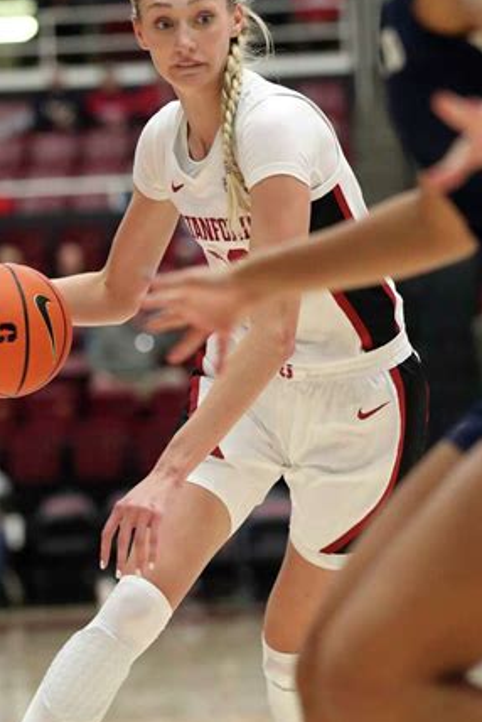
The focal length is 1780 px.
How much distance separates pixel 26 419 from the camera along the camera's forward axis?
46.4 feet

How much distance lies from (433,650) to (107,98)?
48.1 feet

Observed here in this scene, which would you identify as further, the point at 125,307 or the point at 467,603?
the point at 125,307

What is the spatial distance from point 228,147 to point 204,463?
2.38ft

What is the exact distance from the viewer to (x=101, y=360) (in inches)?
542

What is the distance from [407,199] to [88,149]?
46.1 feet

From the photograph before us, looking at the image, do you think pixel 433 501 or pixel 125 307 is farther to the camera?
pixel 125 307

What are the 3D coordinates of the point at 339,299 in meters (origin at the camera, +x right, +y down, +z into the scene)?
(0.23, -0.14, 4.09)

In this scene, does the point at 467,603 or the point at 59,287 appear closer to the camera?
the point at 467,603

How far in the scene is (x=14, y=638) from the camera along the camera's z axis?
37.0 ft

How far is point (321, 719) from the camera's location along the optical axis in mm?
2355

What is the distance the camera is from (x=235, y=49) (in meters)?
4.06

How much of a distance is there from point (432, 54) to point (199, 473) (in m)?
1.95

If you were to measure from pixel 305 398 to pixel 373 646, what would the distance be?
6.66ft

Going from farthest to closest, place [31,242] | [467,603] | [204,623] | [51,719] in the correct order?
[31,242]
[204,623]
[51,719]
[467,603]

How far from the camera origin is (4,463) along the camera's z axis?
1400cm

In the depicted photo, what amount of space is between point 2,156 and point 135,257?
12604mm

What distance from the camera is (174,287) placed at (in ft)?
7.35

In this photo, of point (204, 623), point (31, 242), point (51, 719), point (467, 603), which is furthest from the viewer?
point (31, 242)

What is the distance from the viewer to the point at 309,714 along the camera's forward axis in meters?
2.38

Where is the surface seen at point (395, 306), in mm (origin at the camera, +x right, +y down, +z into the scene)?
(361, -128, 4192)

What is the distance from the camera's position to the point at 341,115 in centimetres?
1590

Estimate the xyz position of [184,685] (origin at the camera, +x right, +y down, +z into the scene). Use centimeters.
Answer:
(-27, 156, 853)
